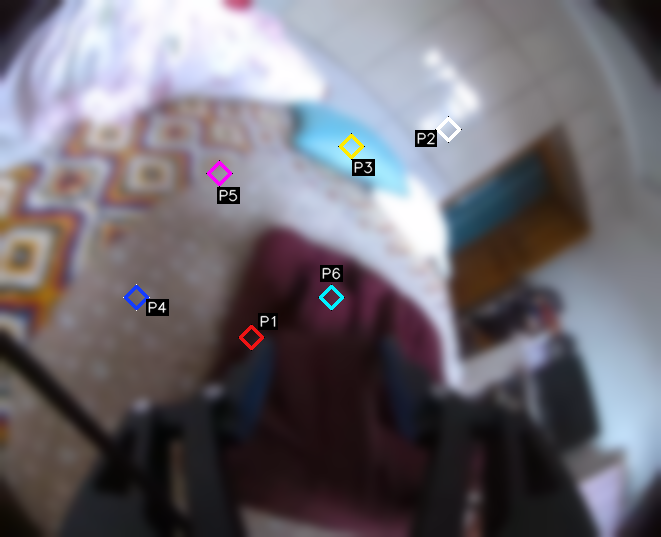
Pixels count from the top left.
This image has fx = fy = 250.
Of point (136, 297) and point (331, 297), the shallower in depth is point (136, 297).
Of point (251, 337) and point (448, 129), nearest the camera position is point (251, 337).
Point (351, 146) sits twenty-seven inches from the camera.
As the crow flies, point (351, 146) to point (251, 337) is twenty-five inches.
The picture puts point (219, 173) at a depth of fifteen inches.
